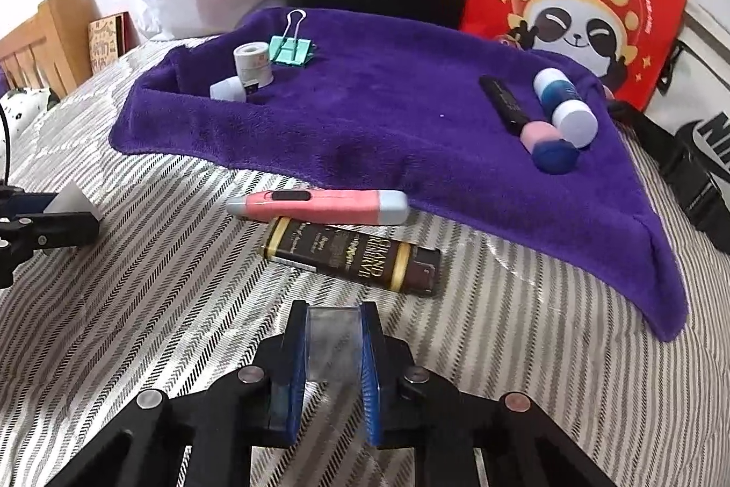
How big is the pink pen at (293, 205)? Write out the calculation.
Actual span ~ 8.9 cm
Edges: (225, 204), (408, 208)
Apparent span = sqrt((408 - 225)**2 + (208 - 204)**2) = 183 px
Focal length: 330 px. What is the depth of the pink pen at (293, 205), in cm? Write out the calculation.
Distance from the camera = focal length * actual span / apparent span = 330 * 8.9 / 183 = 16.0 cm
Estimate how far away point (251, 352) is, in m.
0.122
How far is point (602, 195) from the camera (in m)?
0.162
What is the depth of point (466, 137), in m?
0.200
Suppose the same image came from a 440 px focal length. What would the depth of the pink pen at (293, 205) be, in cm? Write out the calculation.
Distance from the camera = focal length * actual span / apparent span = 440 * 8.9 / 183 = 21.4 cm
